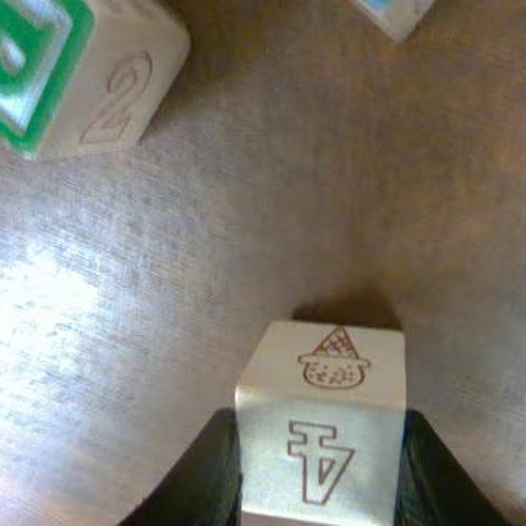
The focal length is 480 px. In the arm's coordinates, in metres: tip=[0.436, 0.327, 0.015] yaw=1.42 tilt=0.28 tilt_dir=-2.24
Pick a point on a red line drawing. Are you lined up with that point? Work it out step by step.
Red line drawing: pixel (336, 366)
Going straight down, the gripper lands at: (316, 435)
Offset right in the picture ≈ 0.004 m
Offset up in the picture ≈ 0.015 m
Picture right, in the arm's axes = (cos(yaw), sin(yaw)) = (cos(1.42), sin(1.42)) = (0.150, 0.989)
Picture up, in the arm's axes = (-sin(yaw), cos(yaw)) = (-0.989, 0.150)
Move = offset right · picture right + offset up · picture up = 0.004 · (0.150, 0.989) + 0.015 · (-0.989, 0.150) = (-0.014, 0.006) m
Target = tip + move = (0.436, 0.327) + (-0.014, 0.006) = (0.422, 0.333) m
Length of the move = √((-0.014)² + 0.006²) = 0.015 m
Lined up (within 0.02 m)? 0.015 < 0.02, so yes
